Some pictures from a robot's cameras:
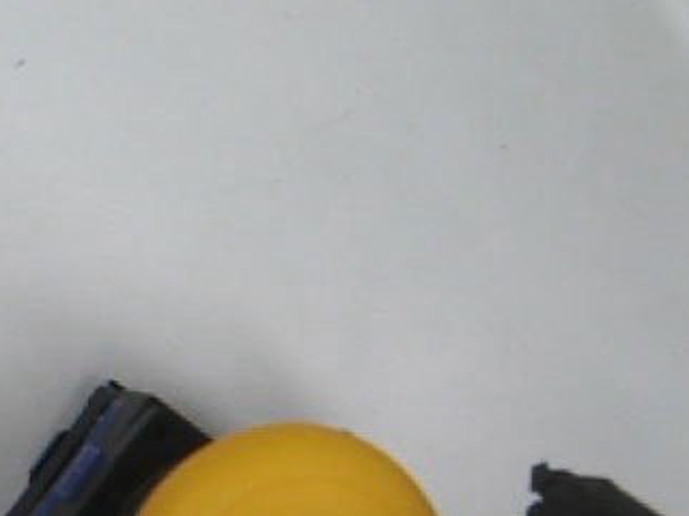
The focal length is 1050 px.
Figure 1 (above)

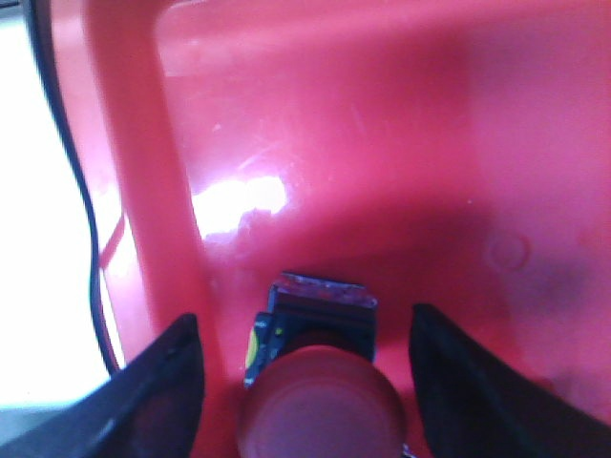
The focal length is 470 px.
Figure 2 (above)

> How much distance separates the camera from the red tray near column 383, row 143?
6.7 inches.
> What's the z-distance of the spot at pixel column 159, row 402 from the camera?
3.3 inches.
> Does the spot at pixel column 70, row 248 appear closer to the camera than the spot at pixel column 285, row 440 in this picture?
No.
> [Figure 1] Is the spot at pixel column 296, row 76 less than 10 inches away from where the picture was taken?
Yes.
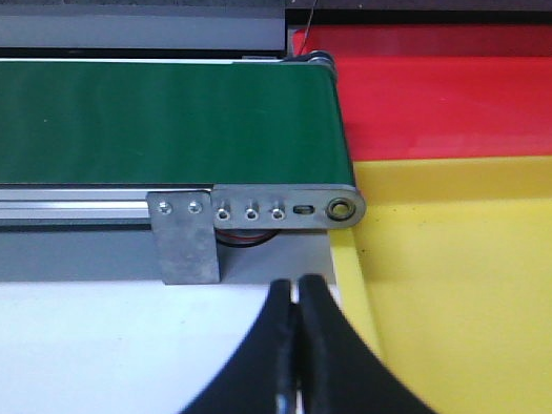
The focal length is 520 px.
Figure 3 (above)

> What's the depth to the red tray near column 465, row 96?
19.2 inches.
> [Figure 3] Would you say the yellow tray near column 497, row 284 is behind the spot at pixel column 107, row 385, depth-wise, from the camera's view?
Yes.
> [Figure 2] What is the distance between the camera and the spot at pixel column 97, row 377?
7.3 inches.
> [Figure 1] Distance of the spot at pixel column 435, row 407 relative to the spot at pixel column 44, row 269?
3.1 inches.
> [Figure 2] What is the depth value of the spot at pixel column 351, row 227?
6.9 inches.
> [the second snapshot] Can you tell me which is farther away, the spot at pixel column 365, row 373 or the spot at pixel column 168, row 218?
The spot at pixel column 168, row 218.
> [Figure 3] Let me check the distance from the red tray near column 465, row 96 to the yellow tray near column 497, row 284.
9.6 inches.
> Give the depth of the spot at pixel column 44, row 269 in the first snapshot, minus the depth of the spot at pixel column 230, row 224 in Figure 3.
-4.0 inches.
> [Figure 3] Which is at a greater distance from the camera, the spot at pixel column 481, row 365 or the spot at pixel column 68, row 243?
The spot at pixel column 68, row 243.
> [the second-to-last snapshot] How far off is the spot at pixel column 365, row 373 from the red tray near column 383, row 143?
3.6 inches.
